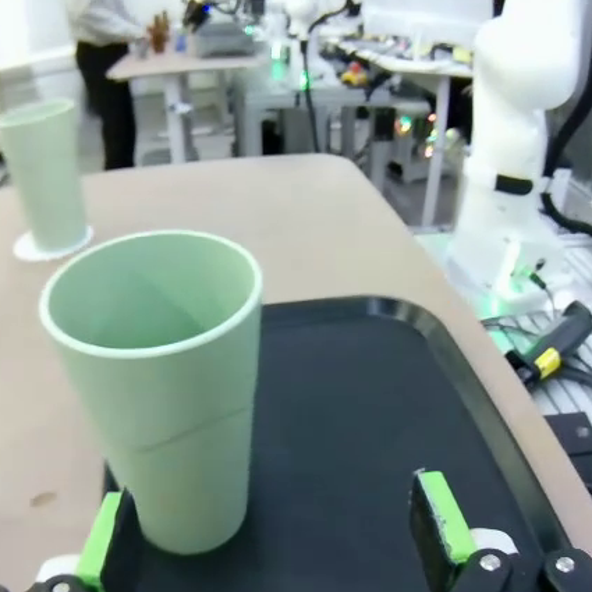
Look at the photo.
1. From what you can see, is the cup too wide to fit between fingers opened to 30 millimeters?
Yes
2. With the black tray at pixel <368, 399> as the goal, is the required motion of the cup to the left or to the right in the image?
right
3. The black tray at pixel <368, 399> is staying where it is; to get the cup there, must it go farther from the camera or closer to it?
farther
